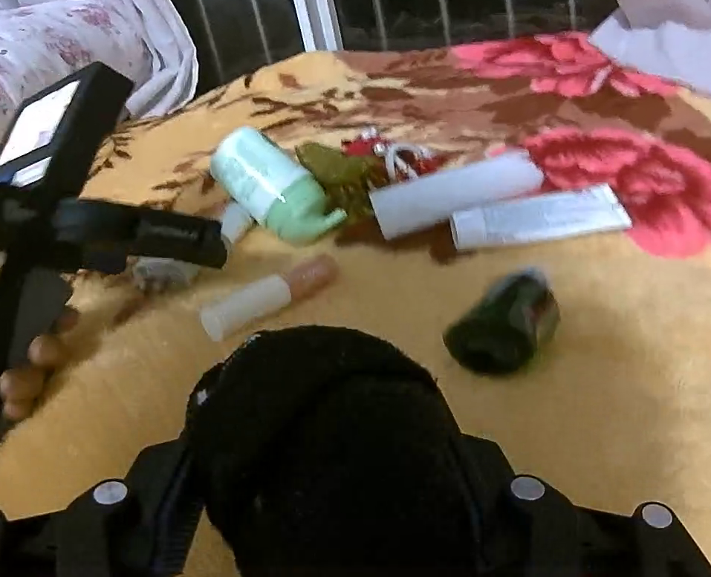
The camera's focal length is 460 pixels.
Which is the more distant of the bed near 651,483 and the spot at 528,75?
The spot at 528,75 is the farther one.

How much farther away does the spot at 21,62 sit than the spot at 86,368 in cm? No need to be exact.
My estimate is 22 centimetres.

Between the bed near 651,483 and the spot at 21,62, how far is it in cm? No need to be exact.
About 70 centimetres.

